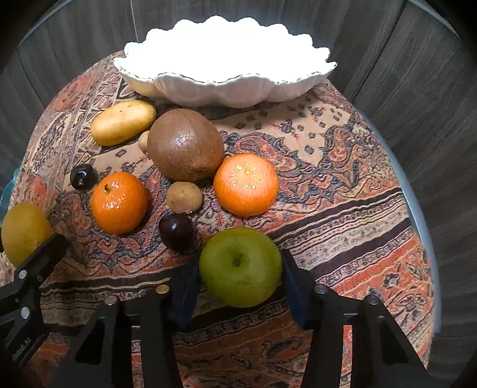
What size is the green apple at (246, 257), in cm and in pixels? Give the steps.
True span ≈ 4.3 cm
Edge pixels: (217, 297), (265, 234)
Span in the image = √((265 − 217)² + (297 − 234)²) = 79 px
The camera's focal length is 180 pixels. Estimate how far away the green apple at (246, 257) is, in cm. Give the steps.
Distance = focal length × true span / span in the image = 180 × 4.3 / 79 = 9.8 cm
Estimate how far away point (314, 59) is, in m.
0.18
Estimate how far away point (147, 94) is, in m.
0.14
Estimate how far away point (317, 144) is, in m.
0.18
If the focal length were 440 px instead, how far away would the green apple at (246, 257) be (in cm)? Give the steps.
Distance = focal length × true span / span in the image = 440 × 4.3 / 79 = 23.9 cm
